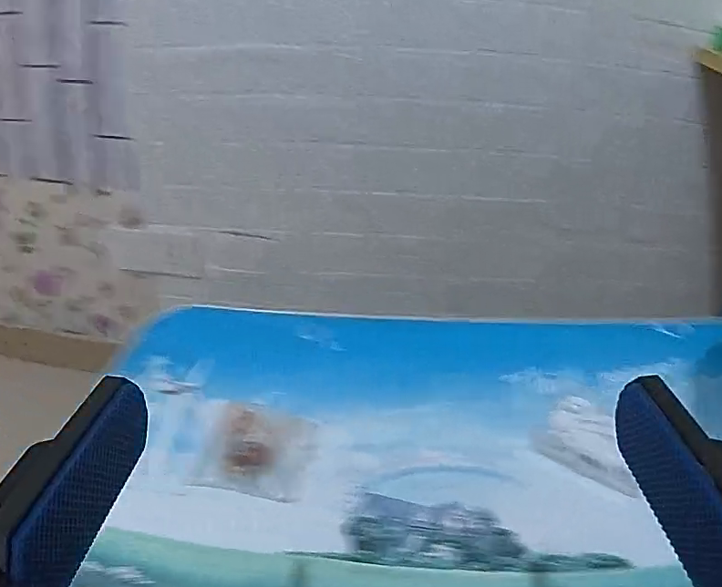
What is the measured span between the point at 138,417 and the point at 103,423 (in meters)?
0.017

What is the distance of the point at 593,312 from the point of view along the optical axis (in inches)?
38.52

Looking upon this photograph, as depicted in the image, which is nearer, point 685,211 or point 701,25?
point 701,25

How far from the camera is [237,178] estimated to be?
870 millimetres

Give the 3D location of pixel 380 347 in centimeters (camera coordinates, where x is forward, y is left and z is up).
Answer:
(41.7, -1.4, -4.1)

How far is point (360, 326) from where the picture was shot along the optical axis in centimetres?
43.7

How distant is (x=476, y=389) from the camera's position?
0.378 metres

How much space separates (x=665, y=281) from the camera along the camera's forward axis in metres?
0.935

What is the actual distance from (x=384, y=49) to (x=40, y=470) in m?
0.768

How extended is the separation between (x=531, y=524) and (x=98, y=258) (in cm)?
93.1

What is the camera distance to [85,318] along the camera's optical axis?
1069 mm

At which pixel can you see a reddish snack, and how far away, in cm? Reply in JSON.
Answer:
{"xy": [251, 444], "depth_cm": 33.1}

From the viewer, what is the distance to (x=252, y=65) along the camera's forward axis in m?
0.764

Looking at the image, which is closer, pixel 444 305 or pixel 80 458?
pixel 80 458

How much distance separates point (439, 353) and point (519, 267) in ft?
1.860

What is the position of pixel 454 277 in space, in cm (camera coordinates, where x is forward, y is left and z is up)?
(94.8, -15.9, 2.6)

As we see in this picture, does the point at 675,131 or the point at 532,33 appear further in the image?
the point at 675,131

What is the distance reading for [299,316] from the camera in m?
0.445

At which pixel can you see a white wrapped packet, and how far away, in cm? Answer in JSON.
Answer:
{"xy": [579, 435], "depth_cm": 31.3}
